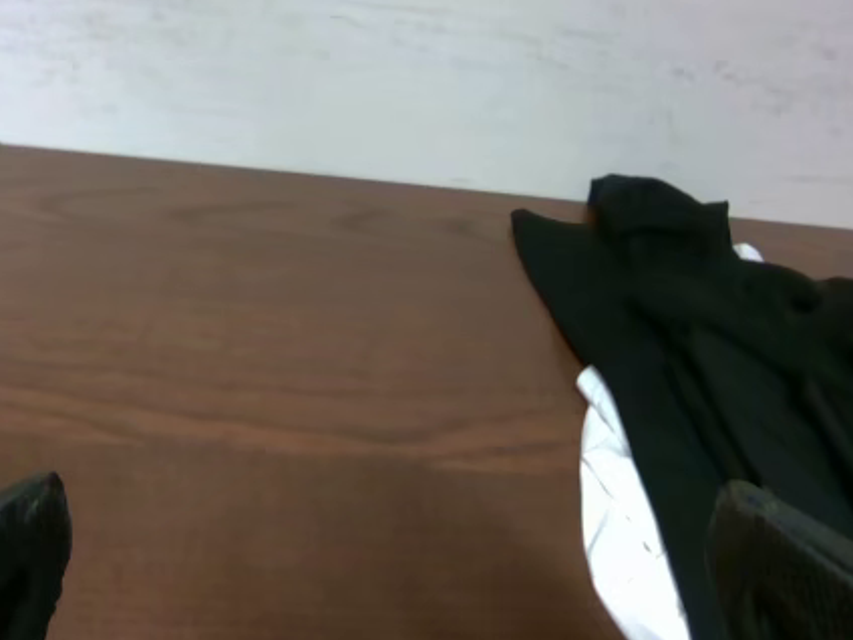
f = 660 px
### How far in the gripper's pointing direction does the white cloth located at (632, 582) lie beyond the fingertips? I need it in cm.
12.9 cm

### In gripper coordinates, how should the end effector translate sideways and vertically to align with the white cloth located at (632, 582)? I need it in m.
0.103 m right, 0.157 m down

